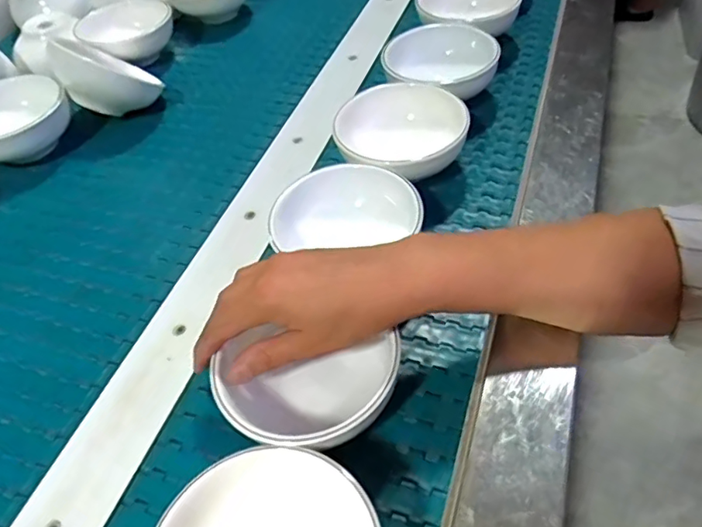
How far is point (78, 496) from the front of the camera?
0.345 m

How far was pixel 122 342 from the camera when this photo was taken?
423 millimetres

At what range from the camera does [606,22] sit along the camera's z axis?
1.929 feet

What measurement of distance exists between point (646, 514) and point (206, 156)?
102.7cm

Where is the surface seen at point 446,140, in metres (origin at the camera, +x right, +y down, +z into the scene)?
(0.084, -0.107, 0.480)

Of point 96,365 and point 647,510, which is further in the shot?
point 647,510

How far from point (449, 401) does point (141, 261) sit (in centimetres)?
28.4

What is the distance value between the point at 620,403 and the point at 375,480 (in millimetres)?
1026

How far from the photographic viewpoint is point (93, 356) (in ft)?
1.365

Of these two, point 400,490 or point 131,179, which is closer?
point 400,490

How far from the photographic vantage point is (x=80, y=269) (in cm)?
47.6

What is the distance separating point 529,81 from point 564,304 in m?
0.345

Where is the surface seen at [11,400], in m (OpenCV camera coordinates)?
(-0.243, 0.098, 0.401)

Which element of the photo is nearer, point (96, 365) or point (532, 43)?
point (96, 365)

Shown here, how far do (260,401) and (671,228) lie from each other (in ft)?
0.885

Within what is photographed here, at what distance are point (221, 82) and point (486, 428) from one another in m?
0.514

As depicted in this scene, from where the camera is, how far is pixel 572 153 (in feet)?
1.434

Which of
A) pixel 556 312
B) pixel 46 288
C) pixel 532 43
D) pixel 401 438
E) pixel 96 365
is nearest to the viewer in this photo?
pixel 556 312

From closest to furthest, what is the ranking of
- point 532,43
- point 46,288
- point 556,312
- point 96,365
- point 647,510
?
point 556,312, point 96,365, point 46,288, point 532,43, point 647,510

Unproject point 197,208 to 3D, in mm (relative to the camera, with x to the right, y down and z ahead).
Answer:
(-142, -51, 510)

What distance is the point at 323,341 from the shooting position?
31.6cm

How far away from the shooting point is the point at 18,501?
0.353 meters

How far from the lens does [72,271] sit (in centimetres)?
47.6
